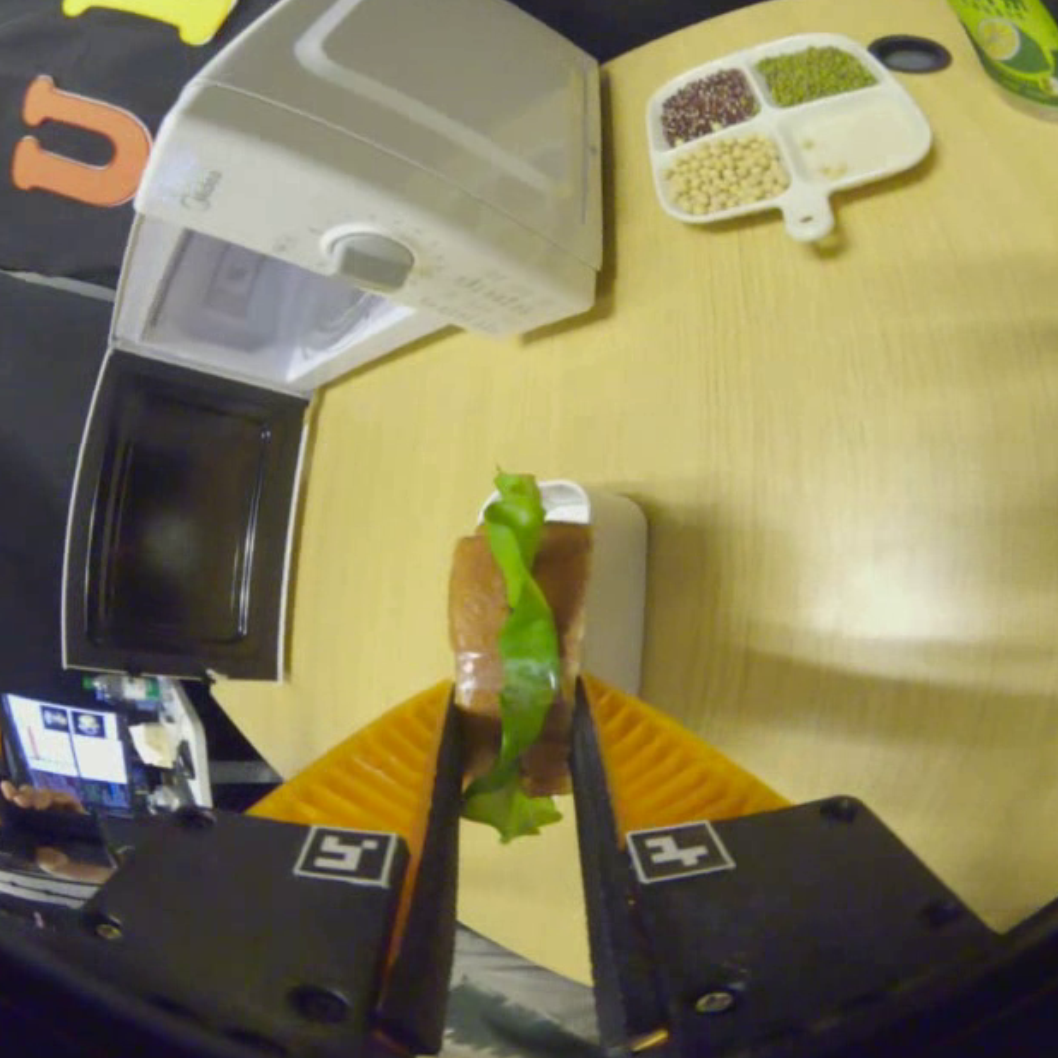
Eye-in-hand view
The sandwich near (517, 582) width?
The sandwich near (517, 582) is approximately 32 millimetres in width.

